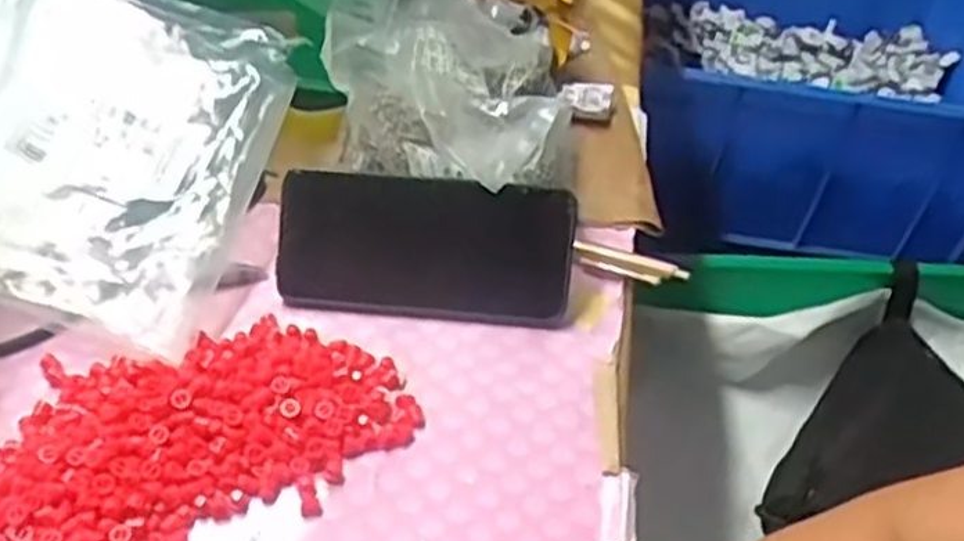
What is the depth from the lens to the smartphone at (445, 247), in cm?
52.7
